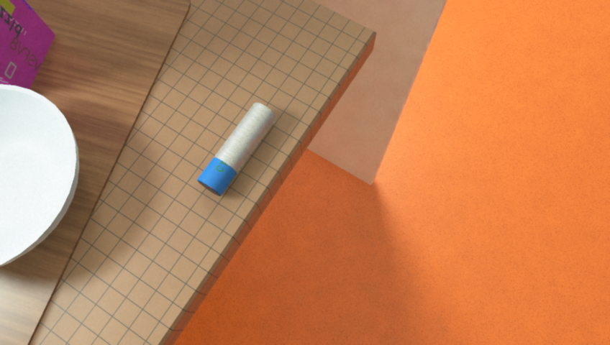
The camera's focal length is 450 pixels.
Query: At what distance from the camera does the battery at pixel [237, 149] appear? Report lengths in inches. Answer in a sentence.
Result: Along the camera's viewing axis, the battery at pixel [237, 149] is 11.3 inches out.
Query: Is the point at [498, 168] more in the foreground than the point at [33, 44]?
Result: Nope.
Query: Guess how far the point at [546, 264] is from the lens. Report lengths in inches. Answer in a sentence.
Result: The point at [546, 264] has a depth from the camera of 43.2 inches.
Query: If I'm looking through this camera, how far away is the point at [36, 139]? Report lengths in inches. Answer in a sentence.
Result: The camera's distance to the point at [36, 139] comes out to 11.9 inches.
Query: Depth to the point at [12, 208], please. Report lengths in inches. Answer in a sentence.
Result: From the look of it, the point at [12, 208] is 11.4 inches from the camera.
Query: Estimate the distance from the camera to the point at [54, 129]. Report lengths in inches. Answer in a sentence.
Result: The point at [54, 129] lies at roughly 11.5 inches from the camera.
